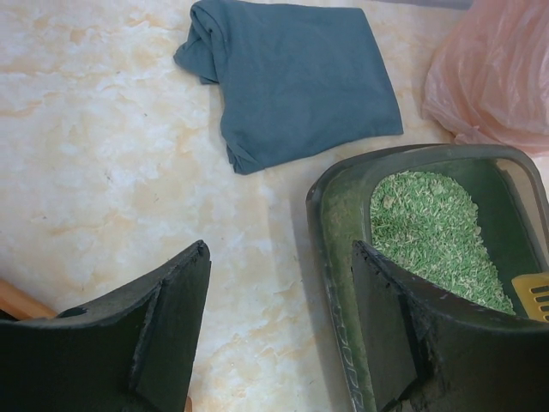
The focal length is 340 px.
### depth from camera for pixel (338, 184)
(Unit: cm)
30.6 centimeters

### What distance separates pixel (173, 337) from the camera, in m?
0.098 meters

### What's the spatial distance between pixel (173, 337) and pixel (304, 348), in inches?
10.8 inches

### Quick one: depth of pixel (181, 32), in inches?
15.8 inches

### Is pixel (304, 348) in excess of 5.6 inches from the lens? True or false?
true

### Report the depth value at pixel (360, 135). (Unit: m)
0.410 meters

